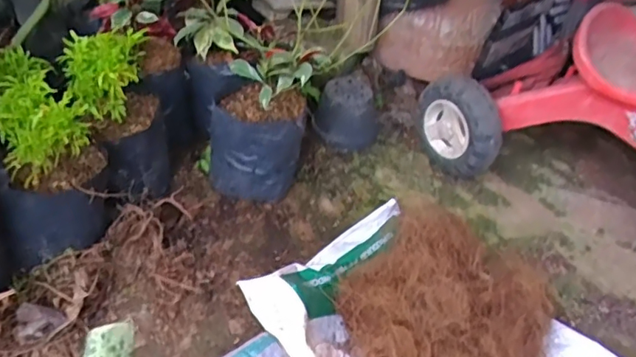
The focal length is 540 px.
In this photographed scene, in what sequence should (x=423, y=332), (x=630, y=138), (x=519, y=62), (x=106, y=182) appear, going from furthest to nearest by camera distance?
(x=519, y=62) > (x=630, y=138) > (x=106, y=182) > (x=423, y=332)

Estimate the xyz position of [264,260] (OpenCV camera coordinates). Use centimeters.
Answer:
(-8.2, 12.5, 82.1)

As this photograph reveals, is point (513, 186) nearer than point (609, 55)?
No

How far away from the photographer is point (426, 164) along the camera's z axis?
1030 mm

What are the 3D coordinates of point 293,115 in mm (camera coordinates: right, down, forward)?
(-41, -103, 881)

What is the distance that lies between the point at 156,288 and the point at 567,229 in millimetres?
688

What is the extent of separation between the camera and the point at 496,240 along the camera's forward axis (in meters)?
0.90

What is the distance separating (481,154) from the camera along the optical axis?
919 mm

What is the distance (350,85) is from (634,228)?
0.57m

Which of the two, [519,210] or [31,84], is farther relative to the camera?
[519,210]

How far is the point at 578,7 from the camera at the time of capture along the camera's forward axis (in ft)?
3.41

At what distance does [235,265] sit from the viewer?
805mm

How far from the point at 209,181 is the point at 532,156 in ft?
2.11

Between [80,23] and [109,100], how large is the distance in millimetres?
369

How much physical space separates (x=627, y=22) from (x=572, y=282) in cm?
40.8

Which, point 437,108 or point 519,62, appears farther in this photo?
point 519,62

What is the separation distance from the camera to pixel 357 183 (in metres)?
0.98

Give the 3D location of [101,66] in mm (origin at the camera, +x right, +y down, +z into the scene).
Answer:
(-299, -155, 741)

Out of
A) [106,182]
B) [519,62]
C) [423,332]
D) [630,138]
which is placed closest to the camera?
[423,332]

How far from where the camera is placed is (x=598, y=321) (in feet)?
2.59

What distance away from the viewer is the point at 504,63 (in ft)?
3.54

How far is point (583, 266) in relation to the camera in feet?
2.84

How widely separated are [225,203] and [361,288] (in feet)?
0.96
